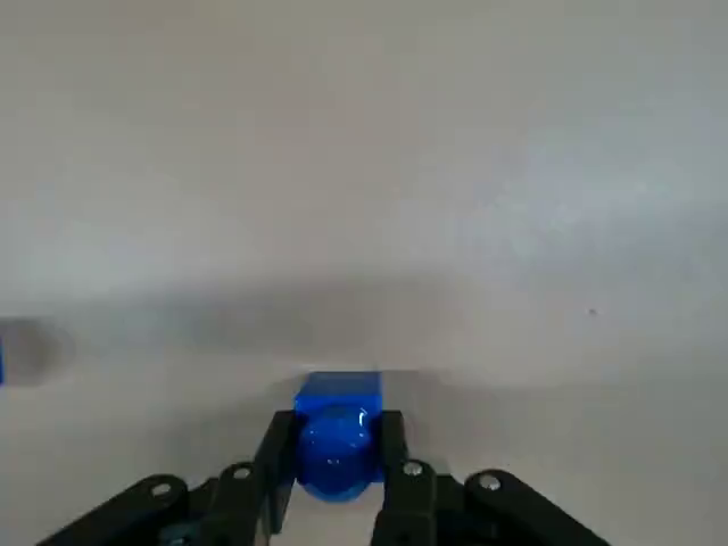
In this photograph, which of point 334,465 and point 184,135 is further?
point 184,135

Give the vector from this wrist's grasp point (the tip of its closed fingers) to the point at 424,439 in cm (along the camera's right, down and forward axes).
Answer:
(3.3, 1.4, 2.7)

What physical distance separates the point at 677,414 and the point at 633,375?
0.91 inches

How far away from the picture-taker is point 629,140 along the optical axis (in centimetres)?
17.6

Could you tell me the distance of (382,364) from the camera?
18.3 cm

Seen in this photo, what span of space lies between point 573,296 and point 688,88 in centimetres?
9.4

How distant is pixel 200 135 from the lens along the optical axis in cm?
18.8

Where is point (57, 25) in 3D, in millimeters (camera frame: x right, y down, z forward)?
(-135, -110, 193)

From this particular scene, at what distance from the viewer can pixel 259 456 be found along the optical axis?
0.117 m

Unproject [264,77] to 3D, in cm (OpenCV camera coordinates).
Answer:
(-4.3, -8.4, 18.6)

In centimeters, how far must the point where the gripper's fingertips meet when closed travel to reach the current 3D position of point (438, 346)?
5.3

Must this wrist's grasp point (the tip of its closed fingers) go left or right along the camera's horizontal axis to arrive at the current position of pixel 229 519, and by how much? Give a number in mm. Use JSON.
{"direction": "left", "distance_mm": 18}

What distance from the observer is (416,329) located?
0.182 metres

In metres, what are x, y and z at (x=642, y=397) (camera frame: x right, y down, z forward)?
(0.112, 0.050, 0.176)

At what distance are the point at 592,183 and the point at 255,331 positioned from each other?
0.497 feet

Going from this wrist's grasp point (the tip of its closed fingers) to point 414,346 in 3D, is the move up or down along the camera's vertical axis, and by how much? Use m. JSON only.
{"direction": "up", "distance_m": 0.025}

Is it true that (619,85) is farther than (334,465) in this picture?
Yes

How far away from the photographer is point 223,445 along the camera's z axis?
0.189 m

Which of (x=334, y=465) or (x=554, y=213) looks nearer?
(x=334, y=465)

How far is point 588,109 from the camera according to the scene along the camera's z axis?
0.579ft

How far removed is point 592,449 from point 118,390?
0.202 metres

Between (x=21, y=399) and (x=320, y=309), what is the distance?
0.141 metres

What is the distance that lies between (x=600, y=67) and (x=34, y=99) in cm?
24.2

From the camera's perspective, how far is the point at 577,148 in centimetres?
17.7

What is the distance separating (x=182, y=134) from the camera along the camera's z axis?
0.189 meters
